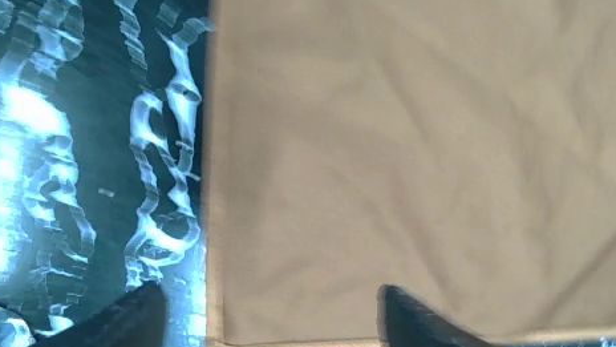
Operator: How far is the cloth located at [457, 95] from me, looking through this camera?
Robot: 26.6cm.
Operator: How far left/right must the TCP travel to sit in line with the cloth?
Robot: Right by 9.2cm.
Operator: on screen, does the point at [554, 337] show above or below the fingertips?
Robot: Below.
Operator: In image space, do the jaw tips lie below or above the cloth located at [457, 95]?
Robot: Below.
